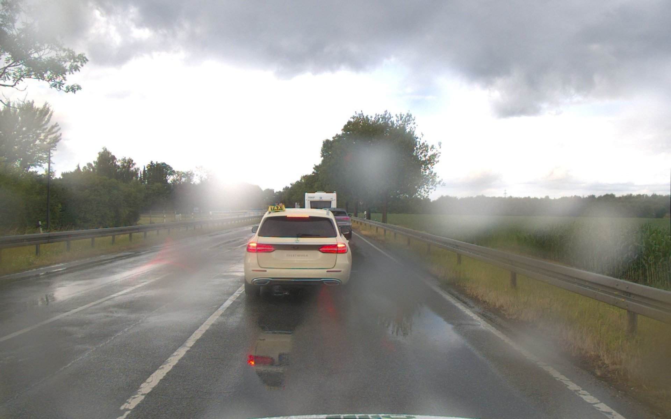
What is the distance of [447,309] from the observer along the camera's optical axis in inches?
341

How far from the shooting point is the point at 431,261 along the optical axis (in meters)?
15.0

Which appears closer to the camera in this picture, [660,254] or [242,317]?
[242,317]

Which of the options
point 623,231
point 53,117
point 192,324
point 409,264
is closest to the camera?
point 192,324

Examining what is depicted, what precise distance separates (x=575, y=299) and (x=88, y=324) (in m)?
7.35

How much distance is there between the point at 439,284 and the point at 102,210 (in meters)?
46.6

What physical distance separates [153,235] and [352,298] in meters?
22.5

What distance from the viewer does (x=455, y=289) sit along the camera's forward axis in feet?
36.7

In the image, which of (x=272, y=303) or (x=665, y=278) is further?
(x=665, y=278)

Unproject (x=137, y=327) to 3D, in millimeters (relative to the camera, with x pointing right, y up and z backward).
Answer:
(-2535, -1441, -7026)

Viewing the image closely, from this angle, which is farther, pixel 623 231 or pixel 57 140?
pixel 57 140

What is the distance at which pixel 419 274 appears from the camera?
1314 cm

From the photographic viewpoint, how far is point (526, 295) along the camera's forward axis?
9.32 meters

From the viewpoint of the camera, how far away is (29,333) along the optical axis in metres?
6.90

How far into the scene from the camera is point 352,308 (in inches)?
346

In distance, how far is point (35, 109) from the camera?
54.8 metres

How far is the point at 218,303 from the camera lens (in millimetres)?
8932

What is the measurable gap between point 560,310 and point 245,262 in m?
4.69

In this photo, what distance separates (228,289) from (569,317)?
19.2ft

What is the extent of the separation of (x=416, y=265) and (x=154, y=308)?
27.3 ft

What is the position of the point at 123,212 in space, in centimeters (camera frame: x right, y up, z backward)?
(-2100, -58, -5442)

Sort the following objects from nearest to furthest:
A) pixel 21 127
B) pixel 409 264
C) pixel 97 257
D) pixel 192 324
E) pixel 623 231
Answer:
1. pixel 192 324
2. pixel 409 264
3. pixel 97 257
4. pixel 623 231
5. pixel 21 127

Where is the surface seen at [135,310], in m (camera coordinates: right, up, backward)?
(-3.06, -1.48, -8.42)
